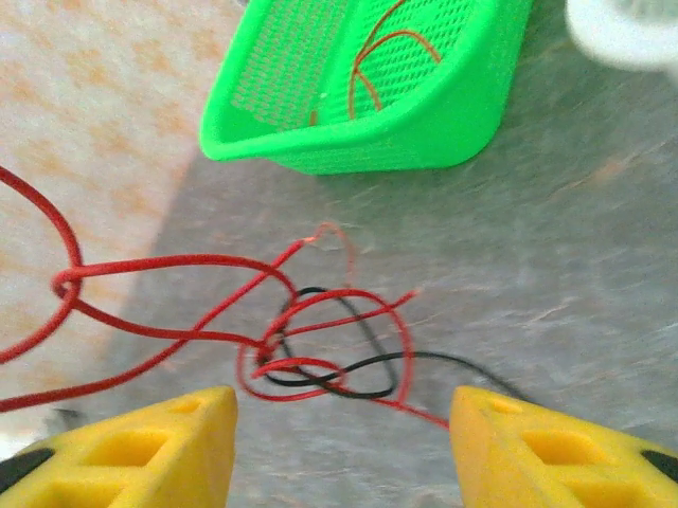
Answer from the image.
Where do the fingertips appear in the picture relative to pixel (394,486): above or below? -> above
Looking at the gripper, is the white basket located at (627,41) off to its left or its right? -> right
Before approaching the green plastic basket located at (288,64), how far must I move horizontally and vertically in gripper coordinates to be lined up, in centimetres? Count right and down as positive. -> (-5.3, -6.0)
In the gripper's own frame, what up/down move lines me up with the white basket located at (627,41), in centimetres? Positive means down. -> -7.5
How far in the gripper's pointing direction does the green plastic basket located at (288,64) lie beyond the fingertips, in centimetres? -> 36.7
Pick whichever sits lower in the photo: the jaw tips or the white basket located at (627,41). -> the jaw tips
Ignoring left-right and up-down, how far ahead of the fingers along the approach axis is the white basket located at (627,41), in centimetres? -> 7.2
